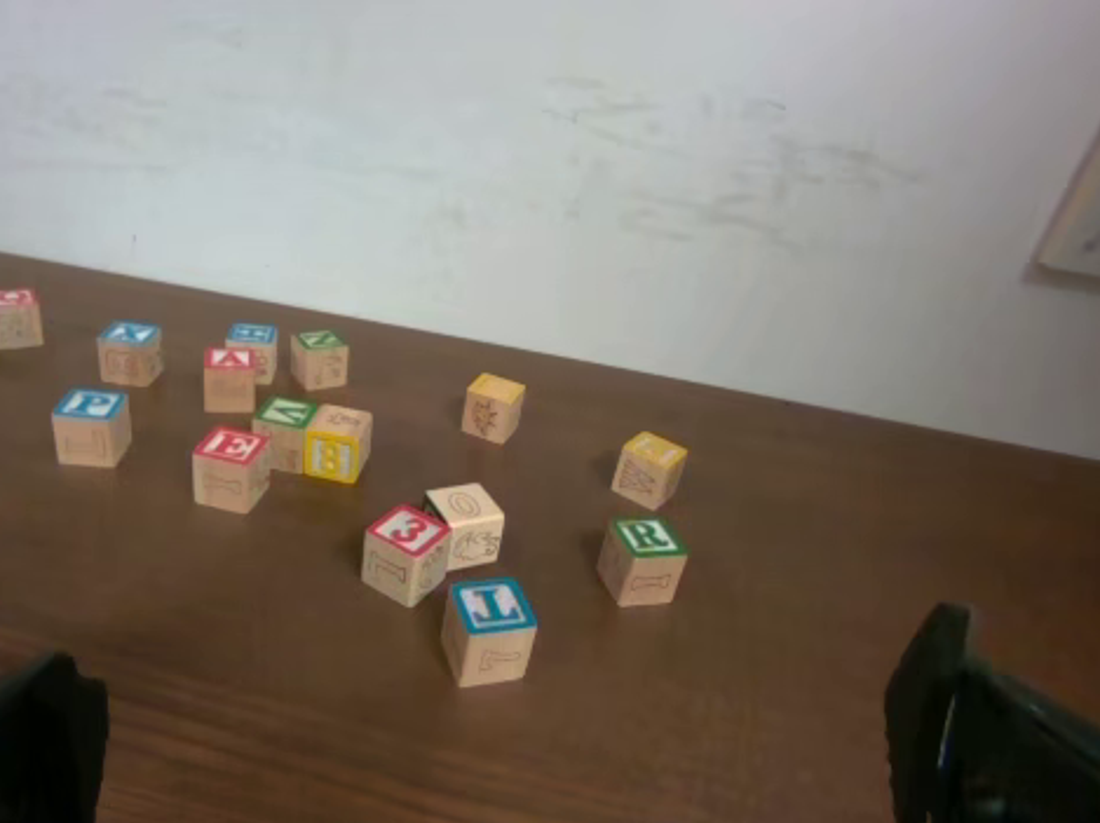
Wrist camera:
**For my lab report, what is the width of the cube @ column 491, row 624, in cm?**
4 cm, roughly.

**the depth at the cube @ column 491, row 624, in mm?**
Maybe 305 mm.

